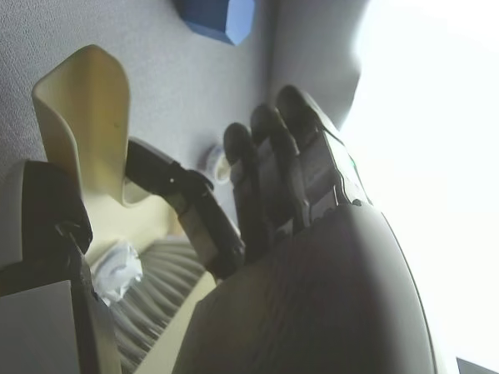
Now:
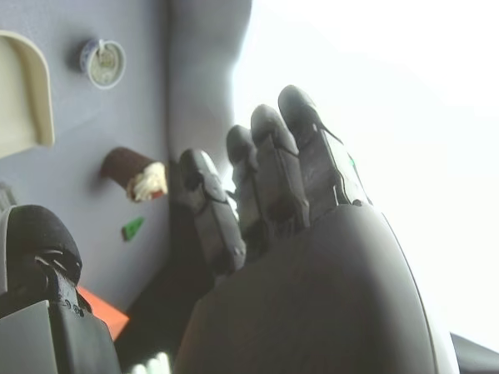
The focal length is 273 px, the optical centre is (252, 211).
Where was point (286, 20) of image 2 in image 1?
[382, 102]
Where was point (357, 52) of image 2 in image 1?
[458, 124]
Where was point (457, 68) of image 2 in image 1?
out of view
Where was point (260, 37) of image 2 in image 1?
[354, 118]
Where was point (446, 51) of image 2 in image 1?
out of view
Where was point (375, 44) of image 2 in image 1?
[478, 116]
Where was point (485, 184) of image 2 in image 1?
out of view
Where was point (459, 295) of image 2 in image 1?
out of view
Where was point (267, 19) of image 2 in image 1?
[363, 103]
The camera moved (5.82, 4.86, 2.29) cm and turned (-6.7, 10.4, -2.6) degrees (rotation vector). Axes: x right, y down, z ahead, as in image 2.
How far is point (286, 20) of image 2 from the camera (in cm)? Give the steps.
In image 1: (382, 102)
Lens distortion: small
Without the rotation = (382, 102) rotated by (6.7, -10.4, 2.6) degrees = (336, 77)
Disparity in y = 77 − 20 = 57 px
Pixels from centre = 77 − 211 = -134 px
Depth = (focal length × move down − pixels from centre × move ahead) / disparity = (273 × 4.86 − (-134) × 2.29) / 57 = (1326.78 − (-306.86)) / 57 = 1633.64 / 57 = 28.7 cm
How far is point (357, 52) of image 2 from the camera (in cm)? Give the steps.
In image 1: (458, 124)
Lens distortion: small
Without the rotation = (458, 124) rotated by (6.7, -10.4, 2.6) degrees = (399, 107)
Disparity in y = 107 − 52 = 55 px
Pixels from centre = 107 − 211 = -104 px
Depth = (focal length × move down − pixels from centre × move ahead) / disparity = (273 × 4.86 − (-104) × 2.29) / 55 = (1326.78 − (-238.16)) / 55 = 1564.94 / 55 = 28.5 cm
